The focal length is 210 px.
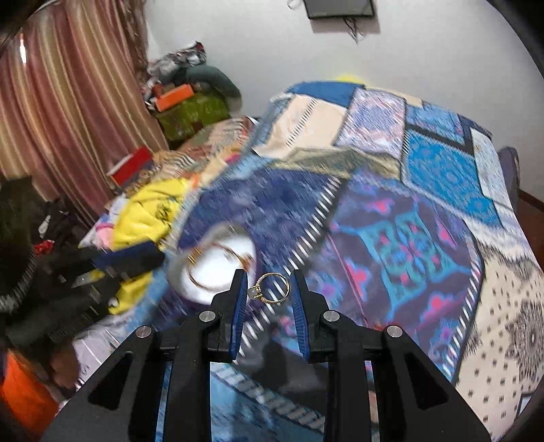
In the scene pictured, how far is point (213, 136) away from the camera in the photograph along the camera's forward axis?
1.00 m

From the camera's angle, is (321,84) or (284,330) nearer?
(284,330)

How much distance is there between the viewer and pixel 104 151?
1.26 metres

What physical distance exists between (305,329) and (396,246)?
161 millimetres

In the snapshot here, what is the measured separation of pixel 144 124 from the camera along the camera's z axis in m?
1.42

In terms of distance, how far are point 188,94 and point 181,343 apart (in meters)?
1.59

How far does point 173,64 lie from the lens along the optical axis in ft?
3.76

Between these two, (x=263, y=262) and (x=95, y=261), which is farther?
(x=263, y=262)

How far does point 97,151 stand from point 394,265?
1.91 metres

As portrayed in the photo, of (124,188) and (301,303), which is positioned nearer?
(301,303)

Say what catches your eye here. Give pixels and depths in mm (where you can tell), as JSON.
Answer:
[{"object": "gold ring", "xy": [272, 289]}, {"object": "bedspread", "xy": [408, 238], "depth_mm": 186}]

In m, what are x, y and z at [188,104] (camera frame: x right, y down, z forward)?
(-0.555, -0.869, 1.262)

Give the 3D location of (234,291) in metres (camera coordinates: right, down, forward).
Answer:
(-0.015, 0.033, 0.099)

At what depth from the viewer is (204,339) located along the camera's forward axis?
0.07m

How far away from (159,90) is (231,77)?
584mm

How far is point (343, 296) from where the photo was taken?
0.18 metres

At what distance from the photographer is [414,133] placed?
40.9 cm

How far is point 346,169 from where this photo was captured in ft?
0.94
